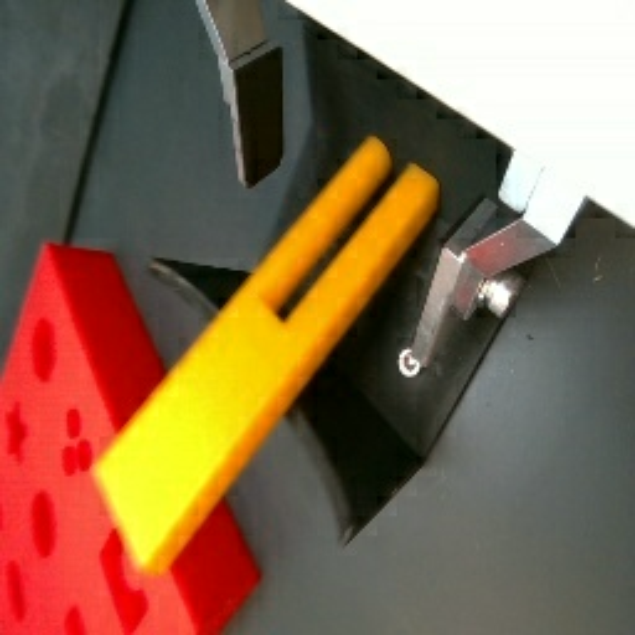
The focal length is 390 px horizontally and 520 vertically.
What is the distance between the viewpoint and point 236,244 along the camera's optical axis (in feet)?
0.798

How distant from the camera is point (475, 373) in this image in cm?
16.6

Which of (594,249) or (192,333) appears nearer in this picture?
(594,249)

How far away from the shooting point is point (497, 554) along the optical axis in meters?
0.161

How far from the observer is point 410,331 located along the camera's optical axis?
0.175 meters

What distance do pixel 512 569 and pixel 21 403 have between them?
343 millimetres

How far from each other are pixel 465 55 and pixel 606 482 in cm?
13.5

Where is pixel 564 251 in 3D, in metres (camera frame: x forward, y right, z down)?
(0.148, 0.098, -0.020)

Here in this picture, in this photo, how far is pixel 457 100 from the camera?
0.236 feet

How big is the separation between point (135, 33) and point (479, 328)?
0.308 meters

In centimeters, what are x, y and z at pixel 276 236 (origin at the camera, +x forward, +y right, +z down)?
(21.7, -1.9, -3.5)

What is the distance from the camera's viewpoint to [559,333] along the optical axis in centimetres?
14.9

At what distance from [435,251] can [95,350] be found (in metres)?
0.215

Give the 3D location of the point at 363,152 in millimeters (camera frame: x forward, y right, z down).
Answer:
(170, 23, -55)

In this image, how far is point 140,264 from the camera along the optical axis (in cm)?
30.0

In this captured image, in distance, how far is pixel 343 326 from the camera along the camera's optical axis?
0.147m

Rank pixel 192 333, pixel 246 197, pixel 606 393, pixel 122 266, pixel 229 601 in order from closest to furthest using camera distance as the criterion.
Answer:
pixel 606 393 < pixel 229 601 < pixel 246 197 < pixel 192 333 < pixel 122 266

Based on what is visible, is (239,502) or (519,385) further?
(239,502)

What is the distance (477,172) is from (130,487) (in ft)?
0.487

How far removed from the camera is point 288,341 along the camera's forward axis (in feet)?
0.464

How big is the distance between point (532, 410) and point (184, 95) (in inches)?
10.15

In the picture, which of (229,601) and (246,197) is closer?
(229,601)

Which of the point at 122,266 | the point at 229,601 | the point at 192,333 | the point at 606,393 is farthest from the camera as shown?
the point at 122,266
